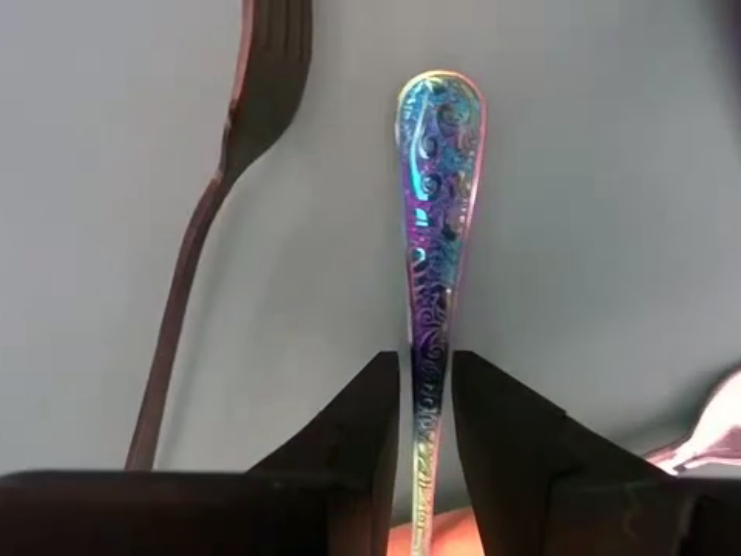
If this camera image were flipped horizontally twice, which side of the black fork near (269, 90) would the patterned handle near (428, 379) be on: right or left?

right

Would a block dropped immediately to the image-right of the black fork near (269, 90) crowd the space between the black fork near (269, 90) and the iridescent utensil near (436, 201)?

yes

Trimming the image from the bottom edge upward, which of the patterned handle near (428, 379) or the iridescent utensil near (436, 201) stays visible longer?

the iridescent utensil

